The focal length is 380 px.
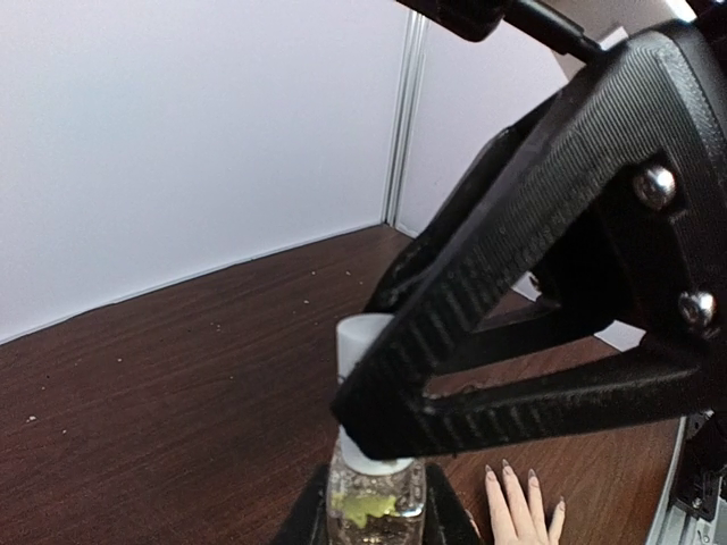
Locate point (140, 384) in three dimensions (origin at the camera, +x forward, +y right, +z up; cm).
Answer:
(37.8, -27.1, -11.7)

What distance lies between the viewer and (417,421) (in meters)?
0.061

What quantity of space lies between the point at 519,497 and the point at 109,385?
0.456 meters

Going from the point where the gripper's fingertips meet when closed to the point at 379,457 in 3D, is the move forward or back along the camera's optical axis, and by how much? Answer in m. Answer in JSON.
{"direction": "back", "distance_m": 0.029}

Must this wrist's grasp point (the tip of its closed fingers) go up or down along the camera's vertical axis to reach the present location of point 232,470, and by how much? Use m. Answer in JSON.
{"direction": "down", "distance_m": 0.122}

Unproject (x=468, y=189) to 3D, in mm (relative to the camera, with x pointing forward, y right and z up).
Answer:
(95, 25, 25)

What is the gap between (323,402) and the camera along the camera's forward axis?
1.331ft

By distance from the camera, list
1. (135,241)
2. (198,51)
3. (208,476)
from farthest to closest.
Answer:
1. (135,241)
2. (198,51)
3. (208,476)

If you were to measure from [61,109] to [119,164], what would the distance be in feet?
0.397

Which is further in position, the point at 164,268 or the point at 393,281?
the point at 164,268

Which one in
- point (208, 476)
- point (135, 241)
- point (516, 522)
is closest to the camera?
point (516, 522)

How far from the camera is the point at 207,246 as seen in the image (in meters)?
0.607

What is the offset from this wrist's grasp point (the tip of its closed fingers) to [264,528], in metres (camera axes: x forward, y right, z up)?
(0.177, -0.093, -0.154)

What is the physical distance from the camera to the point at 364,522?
0.066 m

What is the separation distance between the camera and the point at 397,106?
77.8cm

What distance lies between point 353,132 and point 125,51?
1.511 ft

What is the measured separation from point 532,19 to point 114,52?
1.800ft

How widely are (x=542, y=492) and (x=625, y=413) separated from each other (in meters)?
0.353

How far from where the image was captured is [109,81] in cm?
38.3

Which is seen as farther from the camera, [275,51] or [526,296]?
[526,296]

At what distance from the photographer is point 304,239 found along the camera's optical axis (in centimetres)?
75.6

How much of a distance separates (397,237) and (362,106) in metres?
0.286

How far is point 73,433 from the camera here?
0.299 meters

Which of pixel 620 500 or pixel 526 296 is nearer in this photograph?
pixel 620 500

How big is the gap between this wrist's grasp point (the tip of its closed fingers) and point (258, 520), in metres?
0.256

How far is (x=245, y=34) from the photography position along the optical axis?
0.488 metres

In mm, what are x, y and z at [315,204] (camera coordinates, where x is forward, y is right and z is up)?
(740, -114, 156)
